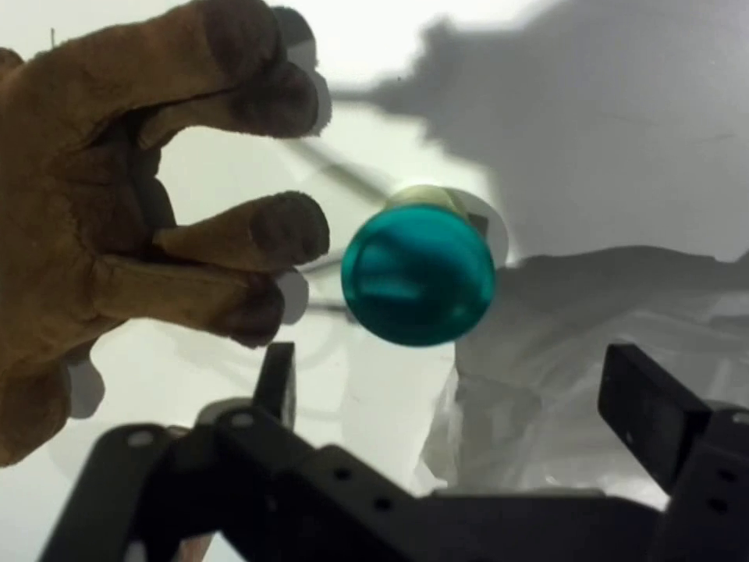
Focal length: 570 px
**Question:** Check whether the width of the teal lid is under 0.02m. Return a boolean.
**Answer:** false

